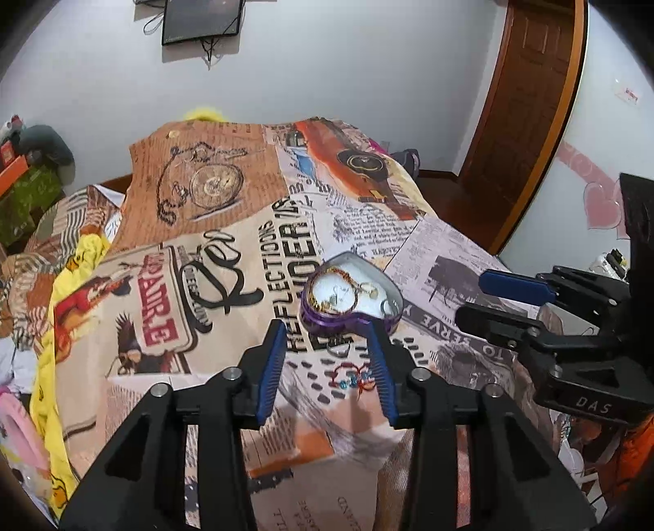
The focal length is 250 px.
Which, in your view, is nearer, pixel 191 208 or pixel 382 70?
pixel 191 208

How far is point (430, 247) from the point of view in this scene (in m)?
0.36

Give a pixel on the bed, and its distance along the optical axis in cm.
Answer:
[229,261], 31.9 cm

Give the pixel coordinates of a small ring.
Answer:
(339, 348)

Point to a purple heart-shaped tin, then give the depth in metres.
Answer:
[350,298], 0.251 metres

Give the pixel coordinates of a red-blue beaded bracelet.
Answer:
[353,378]

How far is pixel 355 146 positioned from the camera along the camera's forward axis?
0.73m

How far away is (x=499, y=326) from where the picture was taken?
10.6cm

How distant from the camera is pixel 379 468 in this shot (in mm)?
135

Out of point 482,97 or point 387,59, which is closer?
point 387,59

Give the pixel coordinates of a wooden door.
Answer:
[527, 102]

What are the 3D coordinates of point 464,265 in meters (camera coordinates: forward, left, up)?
(0.327, -0.198, -0.004)

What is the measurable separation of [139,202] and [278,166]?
0.35 meters

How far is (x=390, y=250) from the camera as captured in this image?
0.35 metres

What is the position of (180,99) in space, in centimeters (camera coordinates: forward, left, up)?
(94.8, 78.3, 87.1)

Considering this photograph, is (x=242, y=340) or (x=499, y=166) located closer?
(x=242, y=340)

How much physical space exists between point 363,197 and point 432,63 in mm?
1493

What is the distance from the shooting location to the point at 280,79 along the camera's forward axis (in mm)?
1091

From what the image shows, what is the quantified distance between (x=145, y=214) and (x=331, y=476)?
58.2 cm

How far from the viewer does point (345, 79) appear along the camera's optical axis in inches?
47.38

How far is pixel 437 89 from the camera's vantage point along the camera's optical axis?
4.552ft

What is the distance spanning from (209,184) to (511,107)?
208.5 centimetres
